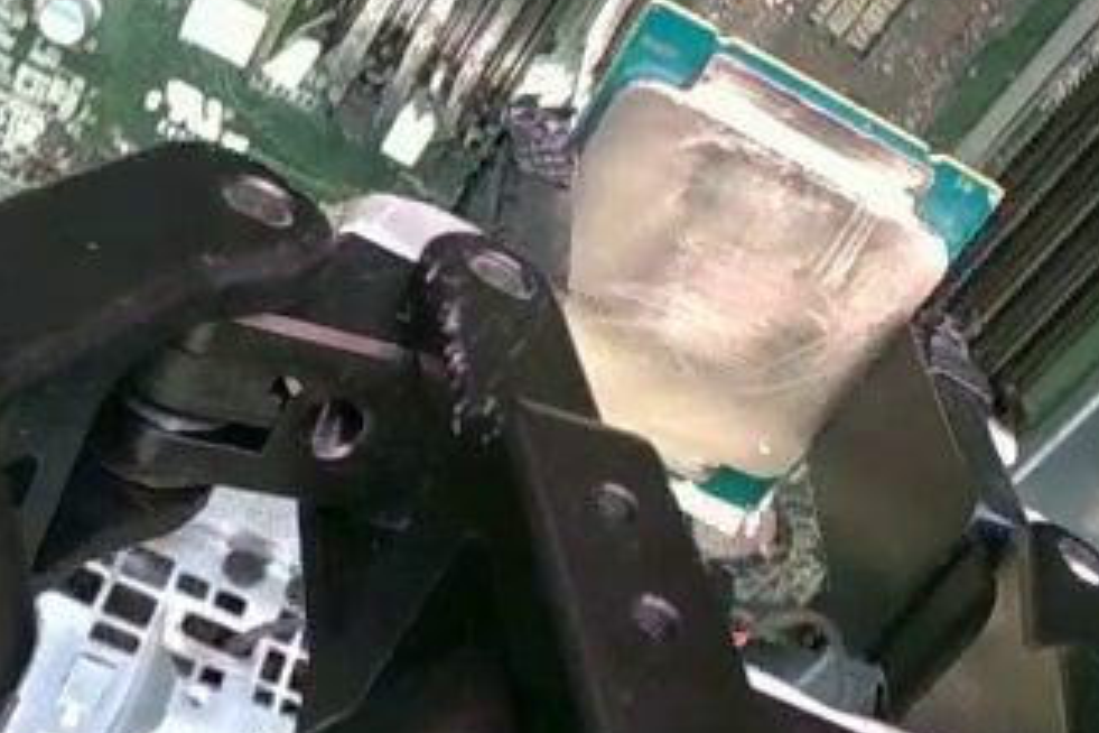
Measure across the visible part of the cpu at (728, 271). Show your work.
Real span ≈ 4.0 cm
Opposite edges: (573, 171), (867, 360)
Span in pixels = sqrt((867 - 573)^2 + (360 - 171)^2) = 350 px
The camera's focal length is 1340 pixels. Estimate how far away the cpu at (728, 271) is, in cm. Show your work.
Distance from the camera = focal length * real span / span in pixels = 1340 * 4.0 / 350 = 15.3 cm
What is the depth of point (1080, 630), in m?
0.110
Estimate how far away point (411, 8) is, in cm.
23.8
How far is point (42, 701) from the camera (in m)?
0.281
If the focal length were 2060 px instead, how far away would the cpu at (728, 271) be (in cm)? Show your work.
Distance from the camera = focal length * real span / span in pixels = 2060 * 4.0 / 350 = 23.5 cm
